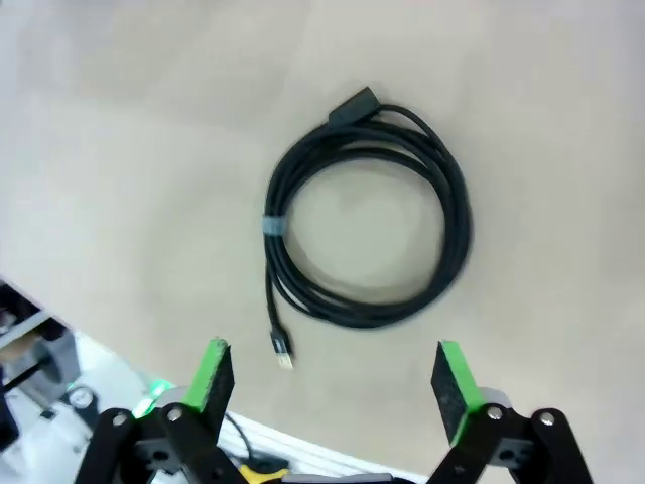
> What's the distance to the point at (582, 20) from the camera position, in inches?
6.3 in
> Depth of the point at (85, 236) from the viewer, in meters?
0.303 m
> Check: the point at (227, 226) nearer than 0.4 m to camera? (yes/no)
Yes
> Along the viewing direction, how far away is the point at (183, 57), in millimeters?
225 mm
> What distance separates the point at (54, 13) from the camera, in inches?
9.0 in
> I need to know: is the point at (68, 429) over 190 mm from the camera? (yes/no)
Yes
